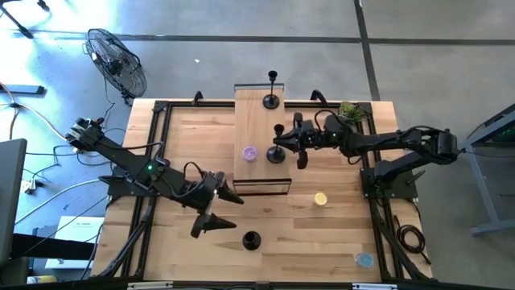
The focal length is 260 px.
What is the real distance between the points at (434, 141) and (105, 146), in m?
0.87
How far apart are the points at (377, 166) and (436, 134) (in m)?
0.25
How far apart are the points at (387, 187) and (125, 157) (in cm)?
86.5
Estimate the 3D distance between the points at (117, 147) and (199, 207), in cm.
25.8
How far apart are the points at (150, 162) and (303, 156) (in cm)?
42.9
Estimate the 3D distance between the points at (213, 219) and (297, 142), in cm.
36.8
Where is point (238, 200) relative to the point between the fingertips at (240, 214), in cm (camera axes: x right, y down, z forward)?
-0.6, -3.3, 2.1
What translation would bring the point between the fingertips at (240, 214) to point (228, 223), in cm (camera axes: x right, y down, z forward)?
-2.5, 1.2, -3.6
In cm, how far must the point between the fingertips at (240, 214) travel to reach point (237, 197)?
4.6
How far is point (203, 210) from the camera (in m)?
0.63
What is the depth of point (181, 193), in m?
0.62
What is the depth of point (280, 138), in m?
0.84
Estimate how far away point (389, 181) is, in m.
0.91
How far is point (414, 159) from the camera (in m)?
0.77
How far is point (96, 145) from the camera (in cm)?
64.0
